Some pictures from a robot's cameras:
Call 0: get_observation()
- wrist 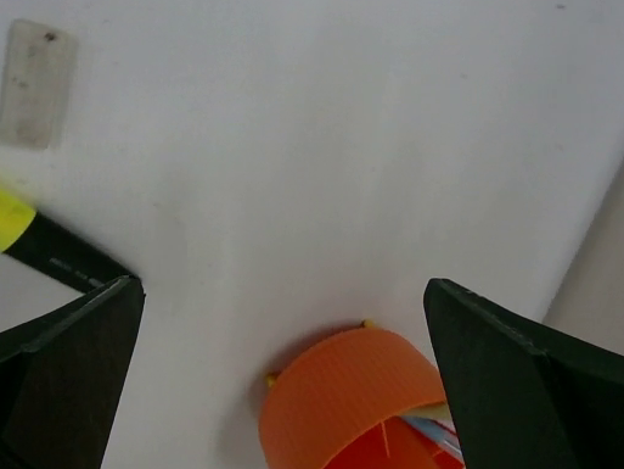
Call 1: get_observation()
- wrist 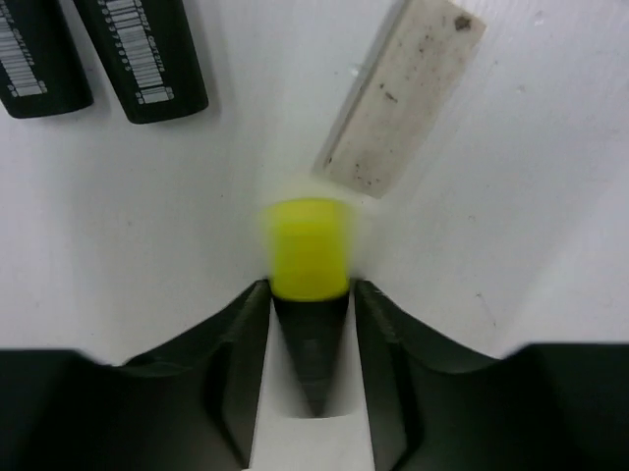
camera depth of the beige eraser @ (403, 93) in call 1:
10.2 centimeters
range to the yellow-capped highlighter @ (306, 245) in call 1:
12.8 centimeters
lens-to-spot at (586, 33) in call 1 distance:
10.3 centimeters
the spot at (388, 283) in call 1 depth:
14.6 centimeters
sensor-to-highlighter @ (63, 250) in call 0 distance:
23.8 centimeters
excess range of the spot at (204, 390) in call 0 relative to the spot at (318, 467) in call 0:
5.9 centimeters
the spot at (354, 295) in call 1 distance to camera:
14.9 centimeters
